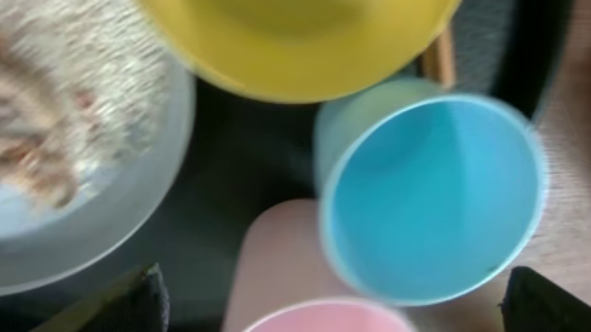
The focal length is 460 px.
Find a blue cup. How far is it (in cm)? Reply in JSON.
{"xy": [432, 168], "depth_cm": 21.6}
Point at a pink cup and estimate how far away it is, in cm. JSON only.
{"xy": [305, 329], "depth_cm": 21.8}
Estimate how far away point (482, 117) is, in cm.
16.4
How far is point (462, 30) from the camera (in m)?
0.22
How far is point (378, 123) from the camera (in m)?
0.14
